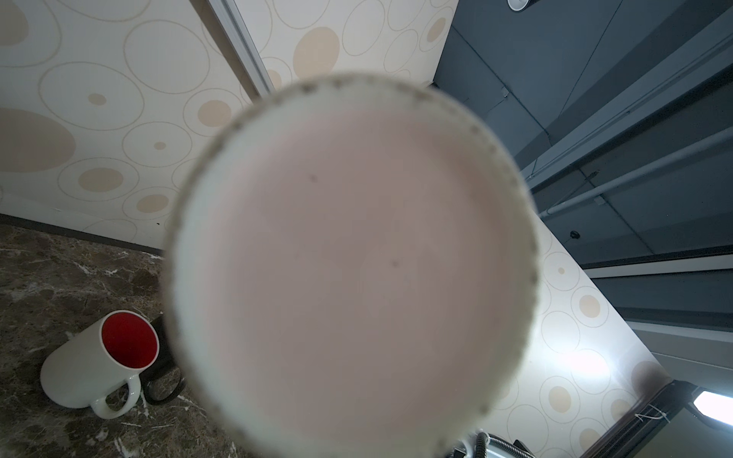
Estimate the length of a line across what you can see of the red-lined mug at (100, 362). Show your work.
True size ≈ 10.8 cm
Opposite edges: (79, 333), (132, 406)
Apparent size = √((132 - 79)² + (406 - 333)²) = 90 px
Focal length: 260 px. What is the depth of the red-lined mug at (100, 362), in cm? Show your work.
Depth = focal length × true size / apparent size = 260 × 10.8 / 90 = 31.2 cm
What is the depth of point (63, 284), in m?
0.394
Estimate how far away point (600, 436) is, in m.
0.652
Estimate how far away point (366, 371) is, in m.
0.073
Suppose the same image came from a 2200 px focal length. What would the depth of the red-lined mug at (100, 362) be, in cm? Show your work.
Depth = focal length × true size / apparent size = 2200 × 10.8 / 90 = 264.0 cm
